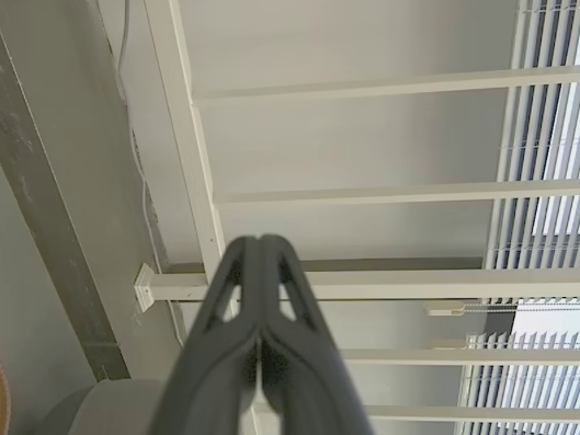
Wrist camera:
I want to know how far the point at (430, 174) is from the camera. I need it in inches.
About 45.8 in.
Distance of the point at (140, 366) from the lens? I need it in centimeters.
Maybe 102.3 cm.
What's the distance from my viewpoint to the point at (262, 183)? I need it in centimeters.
Approximately 118.9 cm.
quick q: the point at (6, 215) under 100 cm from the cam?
Yes.
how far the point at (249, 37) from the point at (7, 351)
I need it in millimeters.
About 682 mm apart.
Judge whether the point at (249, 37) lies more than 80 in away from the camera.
No.
